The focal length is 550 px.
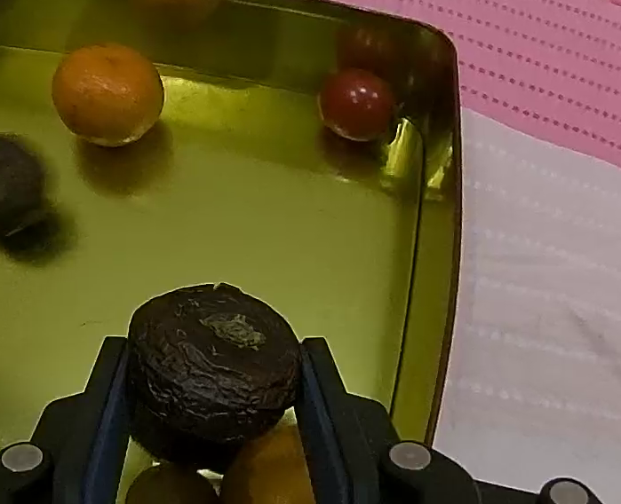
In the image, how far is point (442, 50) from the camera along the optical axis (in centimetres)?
17.5

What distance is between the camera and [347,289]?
181 millimetres

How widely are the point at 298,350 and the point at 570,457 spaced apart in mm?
114

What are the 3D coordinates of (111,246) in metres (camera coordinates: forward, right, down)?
(0.179, -0.067, -0.002)

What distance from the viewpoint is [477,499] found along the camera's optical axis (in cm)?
7.3

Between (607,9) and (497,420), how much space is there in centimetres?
26.3

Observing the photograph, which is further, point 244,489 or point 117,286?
point 117,286

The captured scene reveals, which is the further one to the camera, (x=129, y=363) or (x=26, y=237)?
(x=26, y=237)

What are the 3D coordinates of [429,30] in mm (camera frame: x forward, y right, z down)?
(175, 43, -74)

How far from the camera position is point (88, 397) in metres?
0.091

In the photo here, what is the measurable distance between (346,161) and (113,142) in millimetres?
87

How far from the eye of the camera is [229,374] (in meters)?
0.102

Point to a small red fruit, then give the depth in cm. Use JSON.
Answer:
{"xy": [357, 102], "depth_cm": 19.4}

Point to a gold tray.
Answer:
(440,180)

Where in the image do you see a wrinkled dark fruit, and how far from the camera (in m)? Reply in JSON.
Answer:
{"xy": [213, 366], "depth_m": 0.103}

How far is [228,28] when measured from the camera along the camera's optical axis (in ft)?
0.643

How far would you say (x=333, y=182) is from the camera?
20.1cm

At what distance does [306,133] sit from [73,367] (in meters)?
0.122

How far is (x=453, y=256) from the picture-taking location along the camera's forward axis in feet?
0.432
